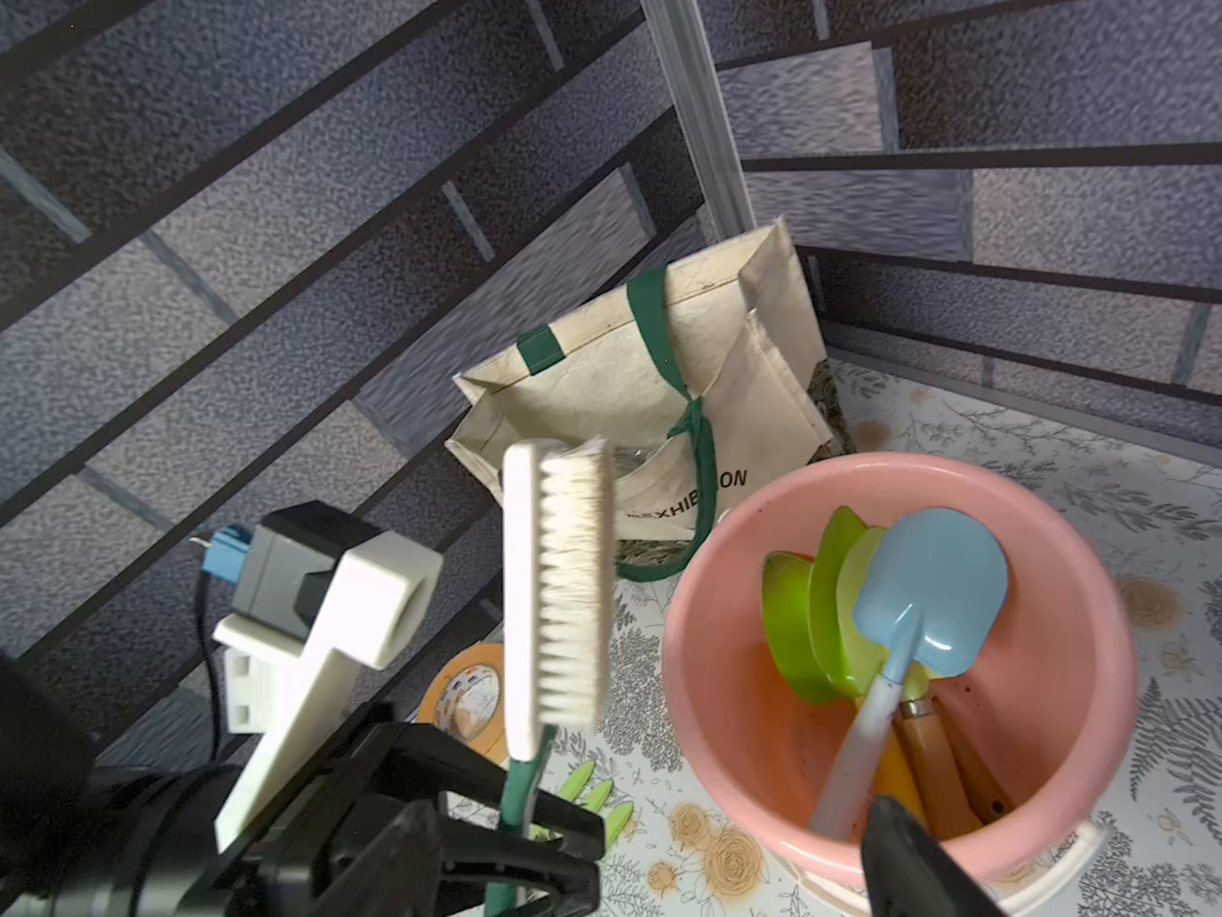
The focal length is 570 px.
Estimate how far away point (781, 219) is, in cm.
44.4
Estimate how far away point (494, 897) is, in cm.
18.1
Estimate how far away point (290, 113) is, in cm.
41.9
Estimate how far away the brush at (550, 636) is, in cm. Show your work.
Actual size ≈ 3.0 cm
Endpoints: (504, 636), (608, 637)
Size in pixels = √((608 − 504)² + (637 − 636)²) = 104 px
Depth = focal length × actual size ÷ size in pixels = 570 × 3.0 ÷ 104 = 16.4 cm
